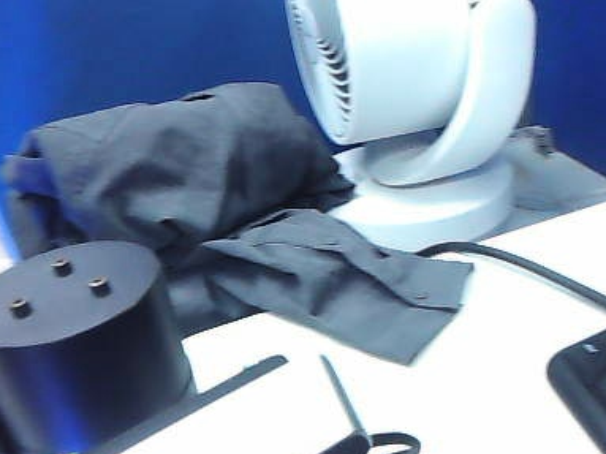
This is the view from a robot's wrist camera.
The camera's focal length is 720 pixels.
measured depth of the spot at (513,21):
53 centimeters.
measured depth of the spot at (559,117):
78 centimeters.
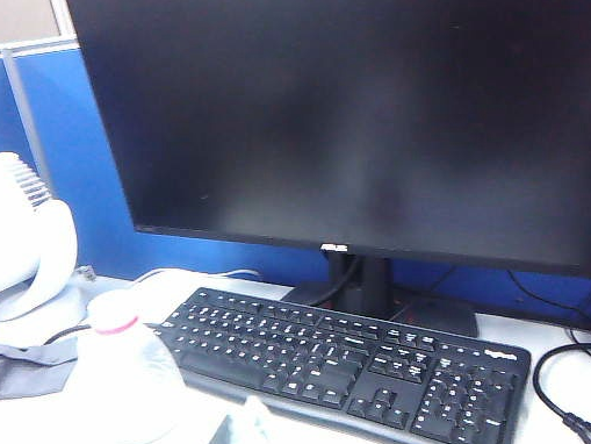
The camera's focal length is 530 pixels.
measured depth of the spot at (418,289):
73 centimeters.
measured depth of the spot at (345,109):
51 centimeters.
